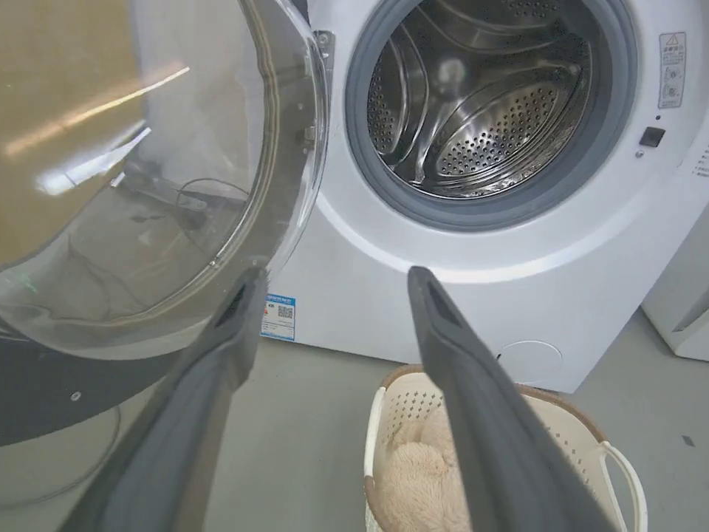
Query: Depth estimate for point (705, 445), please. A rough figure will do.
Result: Around 64 centimeters.
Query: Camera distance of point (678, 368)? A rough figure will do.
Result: Around 79 centimeters.
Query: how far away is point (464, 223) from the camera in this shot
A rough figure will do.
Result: Around 53 centimeters.
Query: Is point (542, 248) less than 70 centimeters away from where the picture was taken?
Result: Yes.
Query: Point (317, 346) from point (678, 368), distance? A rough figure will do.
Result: Around 79 centimeters.
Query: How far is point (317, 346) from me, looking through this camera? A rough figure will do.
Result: Around 69 centimeters.
